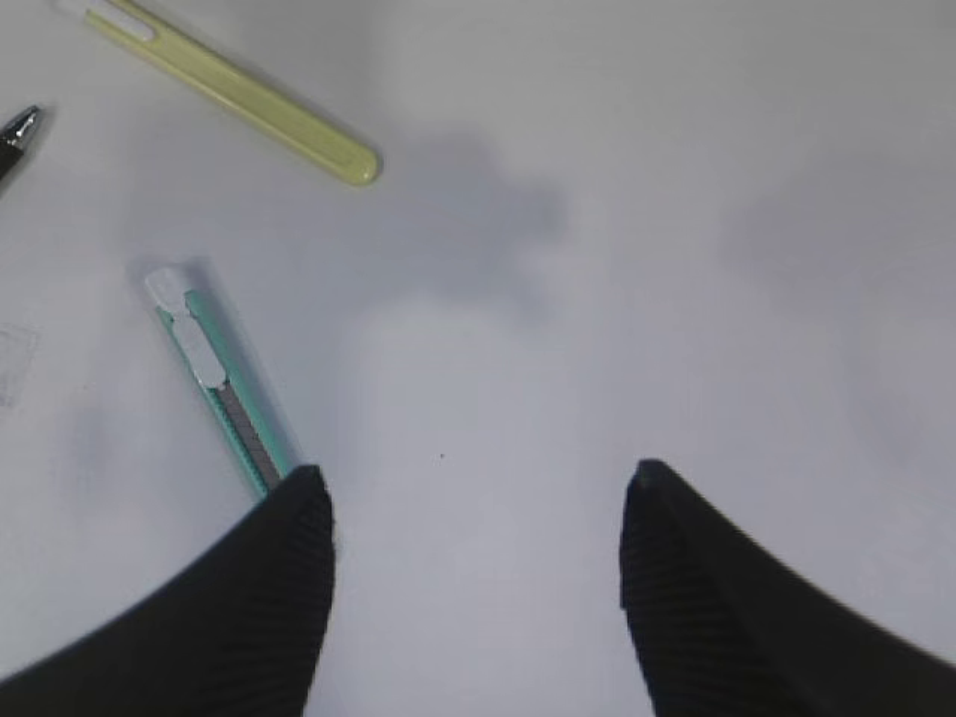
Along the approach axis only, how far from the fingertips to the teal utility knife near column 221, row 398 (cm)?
Approx. 14 cm.

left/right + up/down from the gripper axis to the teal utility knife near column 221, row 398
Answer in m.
It's 0.09 m left and 0.06 m down.

